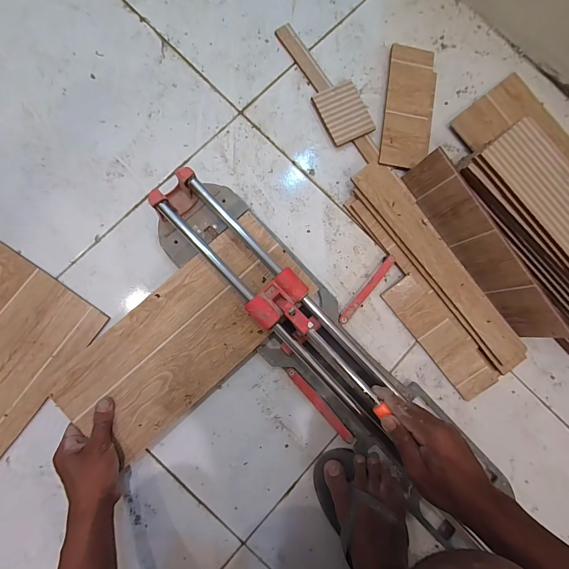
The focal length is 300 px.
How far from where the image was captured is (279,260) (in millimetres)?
479

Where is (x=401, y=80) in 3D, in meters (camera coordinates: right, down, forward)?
(0.212, -0.369, 0.551)

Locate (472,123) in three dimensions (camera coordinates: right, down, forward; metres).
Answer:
(0.348, -0.299, 0.563)

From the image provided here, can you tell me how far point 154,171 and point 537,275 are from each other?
0.64m

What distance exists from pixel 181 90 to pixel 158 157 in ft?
0.43

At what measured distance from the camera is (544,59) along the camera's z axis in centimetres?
58.8

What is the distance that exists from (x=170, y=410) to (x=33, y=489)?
23.4cm

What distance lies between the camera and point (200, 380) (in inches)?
17.89

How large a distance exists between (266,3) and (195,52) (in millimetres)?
164

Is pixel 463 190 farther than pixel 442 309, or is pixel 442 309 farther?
pixel 442 309

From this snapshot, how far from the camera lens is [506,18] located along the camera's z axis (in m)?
0.59

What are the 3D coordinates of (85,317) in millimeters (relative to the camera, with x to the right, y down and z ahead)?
(-308, 52, 471)

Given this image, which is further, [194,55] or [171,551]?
[194,55]

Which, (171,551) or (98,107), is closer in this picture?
(171,551)

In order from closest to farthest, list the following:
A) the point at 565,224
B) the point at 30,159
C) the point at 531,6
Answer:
the point at 565,224
the point at 30,159
the point at 531,6

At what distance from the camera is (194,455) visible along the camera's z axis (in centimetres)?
47.3

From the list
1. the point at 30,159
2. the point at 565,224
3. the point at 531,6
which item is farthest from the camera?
the point at 531,6

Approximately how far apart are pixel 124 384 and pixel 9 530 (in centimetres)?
26.5

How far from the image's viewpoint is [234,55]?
1.797 feet

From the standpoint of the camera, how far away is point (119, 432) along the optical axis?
0.44 m

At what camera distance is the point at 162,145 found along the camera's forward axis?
20.48 inches

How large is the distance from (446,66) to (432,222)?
0.31 m

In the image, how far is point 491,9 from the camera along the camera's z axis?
23.20 inches
